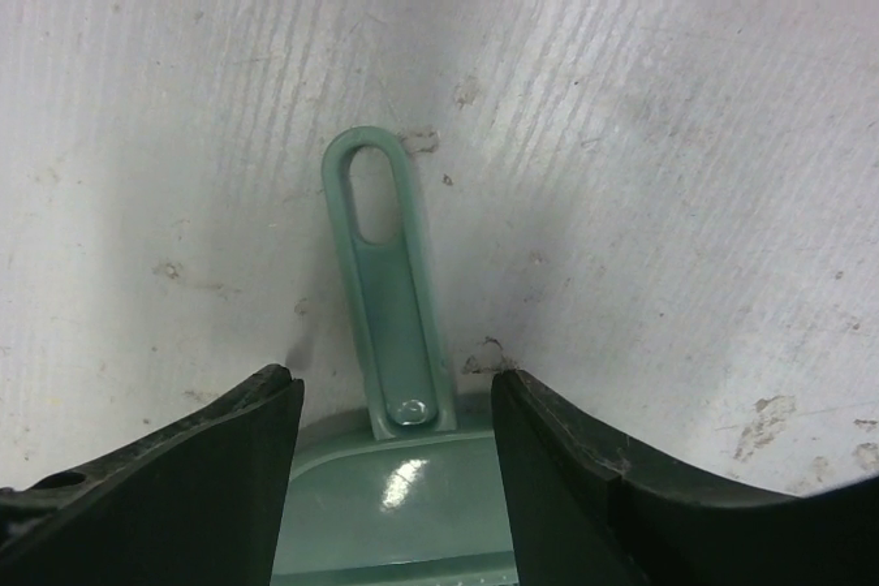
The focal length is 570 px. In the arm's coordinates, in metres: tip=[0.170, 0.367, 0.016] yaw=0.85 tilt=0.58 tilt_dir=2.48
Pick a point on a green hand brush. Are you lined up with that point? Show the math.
Green hand brush: at (395, 539)
Spot straight below the gripper: (393, 378)
Gap right in the image: about 0.001 m
Gap up in the image: about -0.051 m
Image right, in the arm's axes = (cos(yaw), sin(yaw)) = (cos(0.85), sin(0.85)) = (0.660, 0.751)
Image up, in the arm's axes = (-sin(yaw), cos(yaw)) = (-0.751, 0.660)
Move = gap right * image right + gap up * image up = 0.001 * (0.660, 0.751) + (-0.051) * (-0.751, 0.660) = (0.039, -0.033) m
New position = tip + move = (0.170, 0.367) + (0.039, -0.033) = (0.209, 0.334) m
Length of the move = sqrt(0.039^2 + (-0.033)^2) = 0.051 m
Lined up (within 0.02 m)? 0.051 >= 0.02, so no
